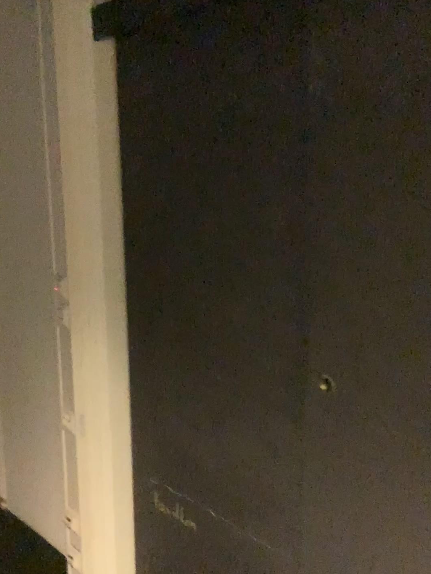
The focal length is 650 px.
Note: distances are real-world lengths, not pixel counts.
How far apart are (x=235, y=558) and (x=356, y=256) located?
1.06 m

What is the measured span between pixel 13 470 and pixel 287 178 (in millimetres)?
2198

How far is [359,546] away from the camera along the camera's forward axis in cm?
154

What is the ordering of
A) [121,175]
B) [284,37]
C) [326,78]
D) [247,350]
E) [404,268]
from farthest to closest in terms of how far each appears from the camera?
[121,175], [247,350], [284,37], [326,78], [404,268]

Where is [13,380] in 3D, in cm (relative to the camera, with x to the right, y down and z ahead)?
(-94, 43, 298)

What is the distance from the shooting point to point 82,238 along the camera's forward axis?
7.41 feet

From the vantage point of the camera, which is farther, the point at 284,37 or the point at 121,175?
the point at 121,175

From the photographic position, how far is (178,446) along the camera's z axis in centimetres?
215

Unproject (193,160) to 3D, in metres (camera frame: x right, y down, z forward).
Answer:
(-0.06, -0.38, 1.93)

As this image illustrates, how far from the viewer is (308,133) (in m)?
1.55

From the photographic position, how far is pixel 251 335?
5.93ft

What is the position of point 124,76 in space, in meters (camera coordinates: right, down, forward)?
(-0.30, -0.70, 2.16)

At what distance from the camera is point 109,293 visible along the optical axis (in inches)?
89.0

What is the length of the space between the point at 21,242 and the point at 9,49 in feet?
2.56

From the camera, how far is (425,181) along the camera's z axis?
4.32 ft

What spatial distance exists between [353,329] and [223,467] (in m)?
0.72

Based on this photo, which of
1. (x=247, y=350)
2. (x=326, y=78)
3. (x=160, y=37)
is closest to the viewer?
(x=326, y=78)

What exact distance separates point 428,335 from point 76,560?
5.66 feet

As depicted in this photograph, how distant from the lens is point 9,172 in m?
2.76

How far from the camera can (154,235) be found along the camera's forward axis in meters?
2.12

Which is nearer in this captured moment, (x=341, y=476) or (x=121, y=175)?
(x=341, y=476)

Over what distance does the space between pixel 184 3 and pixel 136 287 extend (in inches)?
35.8
